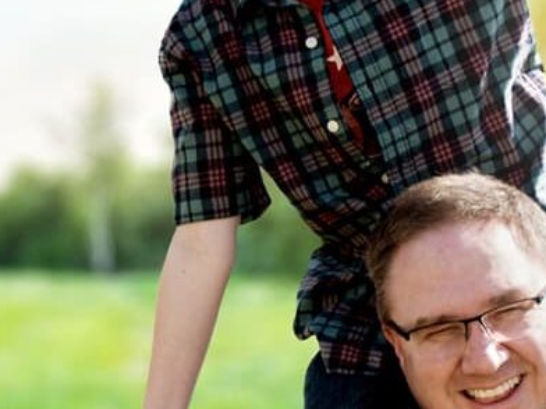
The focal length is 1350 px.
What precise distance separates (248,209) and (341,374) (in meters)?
0.37

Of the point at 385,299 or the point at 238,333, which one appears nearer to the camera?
the point at 385,299

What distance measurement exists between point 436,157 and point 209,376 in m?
11.3

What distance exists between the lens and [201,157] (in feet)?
8.64

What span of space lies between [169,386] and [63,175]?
32.6 m

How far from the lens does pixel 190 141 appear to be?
8.66 ft

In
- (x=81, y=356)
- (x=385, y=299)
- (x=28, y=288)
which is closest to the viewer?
(x=385, y=299)

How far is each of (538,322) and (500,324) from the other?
0.07m

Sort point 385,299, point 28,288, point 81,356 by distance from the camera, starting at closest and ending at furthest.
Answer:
1. point 385,299
2. point 81,356
3. point 28,288

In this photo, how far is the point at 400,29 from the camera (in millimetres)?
2452

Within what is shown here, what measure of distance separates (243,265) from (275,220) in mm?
1905

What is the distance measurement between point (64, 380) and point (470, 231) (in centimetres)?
1207

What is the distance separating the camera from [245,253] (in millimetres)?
26409

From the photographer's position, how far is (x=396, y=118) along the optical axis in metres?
2.45

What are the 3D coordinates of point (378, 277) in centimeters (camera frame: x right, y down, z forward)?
(19, 13, 242)

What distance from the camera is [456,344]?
2.35 meters

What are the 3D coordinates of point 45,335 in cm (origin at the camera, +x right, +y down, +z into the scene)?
(-282, 163, 1686)

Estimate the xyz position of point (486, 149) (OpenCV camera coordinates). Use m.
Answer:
(0.39, -0.10, 2.50)

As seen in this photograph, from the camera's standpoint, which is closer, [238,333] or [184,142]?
[184,142]

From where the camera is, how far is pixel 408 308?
2.36 metres

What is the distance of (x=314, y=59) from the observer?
8.10 feet

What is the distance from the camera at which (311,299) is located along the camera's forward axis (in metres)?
2.65
